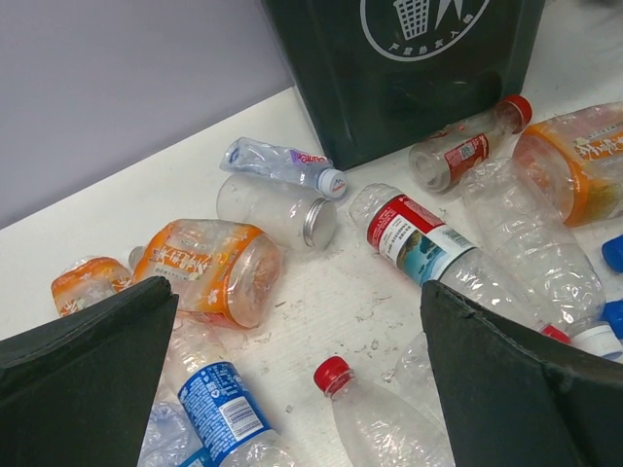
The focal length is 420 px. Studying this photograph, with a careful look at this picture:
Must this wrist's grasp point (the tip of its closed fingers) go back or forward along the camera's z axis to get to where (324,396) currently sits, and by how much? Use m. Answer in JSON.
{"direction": "forward", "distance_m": 0.237}

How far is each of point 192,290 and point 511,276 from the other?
29.8 cm

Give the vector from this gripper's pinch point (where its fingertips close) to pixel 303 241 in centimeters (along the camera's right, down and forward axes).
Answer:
(-0.3, -1.0, 29.5)

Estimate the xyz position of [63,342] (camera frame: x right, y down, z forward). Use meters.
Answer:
(-0.051, 0.022, 0.085)

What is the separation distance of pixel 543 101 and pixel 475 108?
87 mm

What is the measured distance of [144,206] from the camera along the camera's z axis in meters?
0.60

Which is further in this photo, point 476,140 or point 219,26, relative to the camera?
point 219,26

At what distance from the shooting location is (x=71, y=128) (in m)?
0.60

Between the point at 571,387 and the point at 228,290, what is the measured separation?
35.6 centimetres

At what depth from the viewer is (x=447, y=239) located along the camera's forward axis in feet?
1.23

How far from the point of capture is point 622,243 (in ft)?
1.17

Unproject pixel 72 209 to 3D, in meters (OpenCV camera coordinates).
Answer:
(-0.369, -0.037, 0.645)

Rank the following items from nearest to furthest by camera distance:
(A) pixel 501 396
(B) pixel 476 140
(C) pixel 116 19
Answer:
1. (A) pixel 501 396
2. (B) pixel 476 140
3. (C) pixel 116 19

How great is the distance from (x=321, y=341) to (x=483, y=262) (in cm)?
17.0

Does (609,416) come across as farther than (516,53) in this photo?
No

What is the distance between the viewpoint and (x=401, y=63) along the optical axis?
1.377ft

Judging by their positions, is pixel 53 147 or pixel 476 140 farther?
pixel 53 147

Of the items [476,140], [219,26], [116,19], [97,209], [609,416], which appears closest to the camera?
[609,416]

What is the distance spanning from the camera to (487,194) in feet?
1.46

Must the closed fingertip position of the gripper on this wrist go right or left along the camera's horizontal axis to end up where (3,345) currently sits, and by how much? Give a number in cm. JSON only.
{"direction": "left", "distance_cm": 5.7}

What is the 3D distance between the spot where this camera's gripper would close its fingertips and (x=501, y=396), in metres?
0.08

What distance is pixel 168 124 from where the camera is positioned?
65.1 cm

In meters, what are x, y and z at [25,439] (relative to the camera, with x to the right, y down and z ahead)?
(-0.050, 0.036, 0.072)

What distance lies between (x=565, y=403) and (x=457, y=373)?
0.158ft

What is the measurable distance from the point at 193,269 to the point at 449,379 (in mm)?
353

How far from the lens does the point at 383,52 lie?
0.40 m

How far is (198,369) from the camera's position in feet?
1.22
